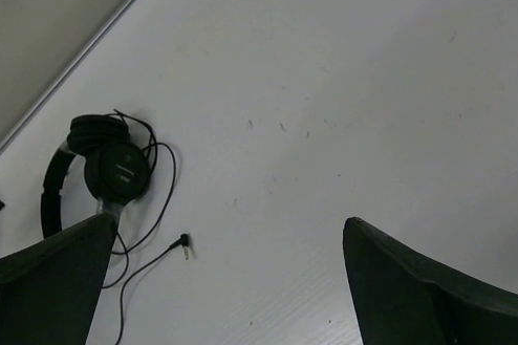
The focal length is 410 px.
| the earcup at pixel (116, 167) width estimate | 2.7in |
